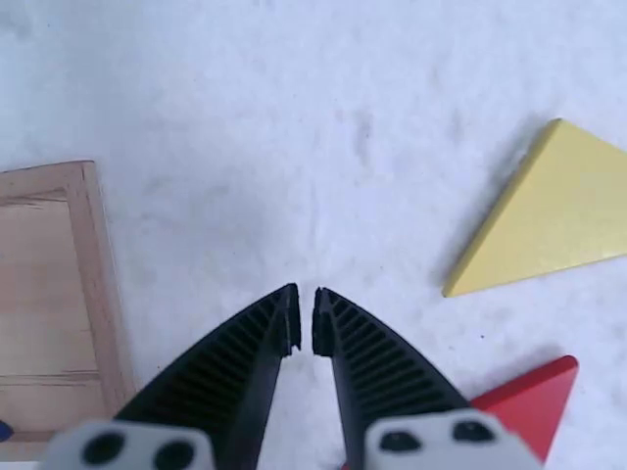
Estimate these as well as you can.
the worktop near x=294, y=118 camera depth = 6.2 in
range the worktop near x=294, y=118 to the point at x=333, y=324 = 3.1 in
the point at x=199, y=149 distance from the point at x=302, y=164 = 1.5 in
